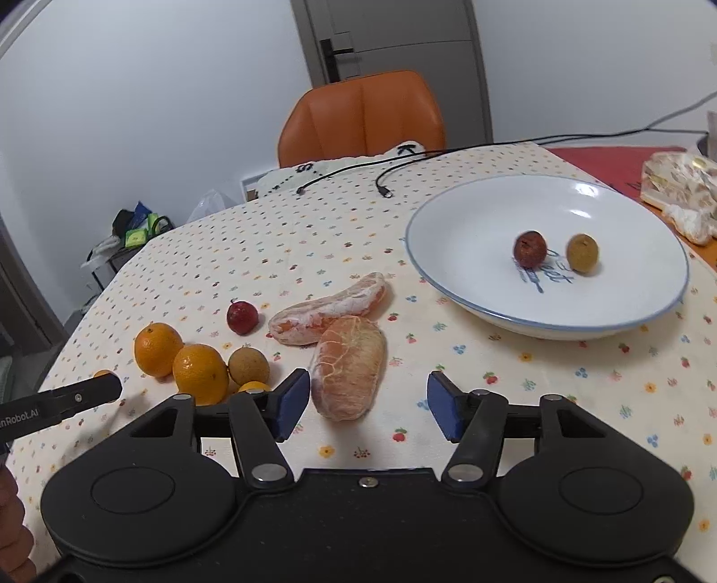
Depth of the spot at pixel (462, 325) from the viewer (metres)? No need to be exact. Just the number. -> 0.20
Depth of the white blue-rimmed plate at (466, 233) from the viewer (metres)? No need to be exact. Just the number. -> 0.26
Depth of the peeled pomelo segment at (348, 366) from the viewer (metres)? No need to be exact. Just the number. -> 0.17
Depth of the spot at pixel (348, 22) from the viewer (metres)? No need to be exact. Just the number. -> 1.21
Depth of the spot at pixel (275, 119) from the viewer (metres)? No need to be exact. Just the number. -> 1.49
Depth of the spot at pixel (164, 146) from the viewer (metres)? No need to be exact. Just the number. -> 1.45
